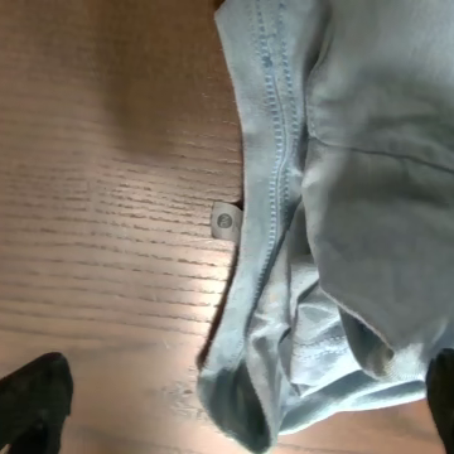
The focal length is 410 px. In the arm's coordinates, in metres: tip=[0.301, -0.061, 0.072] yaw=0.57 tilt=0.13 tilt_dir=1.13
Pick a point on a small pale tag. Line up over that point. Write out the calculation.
Small pale tag: pixel (226, 213)
Spot straight below the gripper: (226, 232)
Offset right in the picture ≈ 0.000 m
Offset up in the picture ≈ 0.009 m
Picture right, in the arm's axes = (cos(yaw), sin(yaw)) = (cos(0.57), sin(0.57)) = (0.842, 0.540)
Picture up, in the arm's axes = (-sin(yaw), cos(yaw)) = (-0.540, 0.842)
Move = offset right × picture right + offset up × picture up = 0.000 × (0.842, 0.540) + 0.009 × (-0.540, 0.842) = (-0.005, 0.008) m
Goal = tip + move = (0.301, -0.061) + (-0.005, 0.008) = (0.296, -0.053) m
Distance to move = √((-0.005)² + 0.008²) = 0.009 m
Lined up to begin with (within 0.02 m)? 0.009 < 0.02, so yes
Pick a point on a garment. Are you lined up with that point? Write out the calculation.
Garment: pixel (444, 115)
Spot straight below the gripper: (226, 232)
Offset right in the picture ≈ 0.085 m
Offset up in the picture ≈ 0.049 m
Picture right, in the arm's axes = (cos(yaw), sin(yaw)) = (cos(0.57), sin(0.57)) = (0.842, 0.540)
Picture up, in the arm's axes = (-sin(yaw), cos(yaw)) = (-0.540, 0.842)
Move = offset right × picture right + offset up × picture up = 0.085 × (0.842, 0.540) + 0.049 × (-0.540, 0.842) = (0.045, 0.087) m
Goal = tip + move = (0.301, -0.061) + (0.045, 0.087) = (0.346, 0.026) m
Distance to move = √(0.045² + 0.087²) = 0.098 m
Lined up (within 0.02 m)? 0.098 ≥ 0.02, so no
